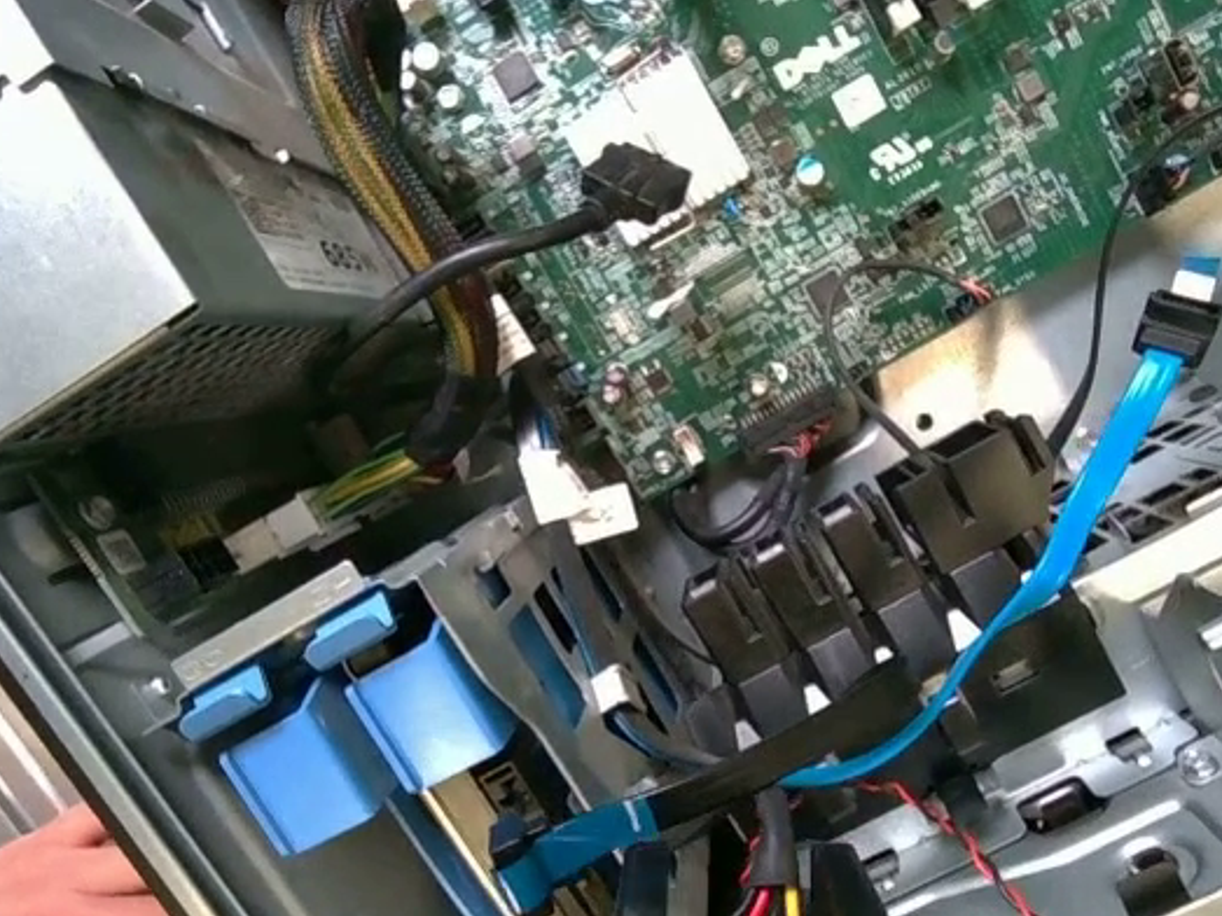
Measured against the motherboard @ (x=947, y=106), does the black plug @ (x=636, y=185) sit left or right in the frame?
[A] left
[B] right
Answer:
A
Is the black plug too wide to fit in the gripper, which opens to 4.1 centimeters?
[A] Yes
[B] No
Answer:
B
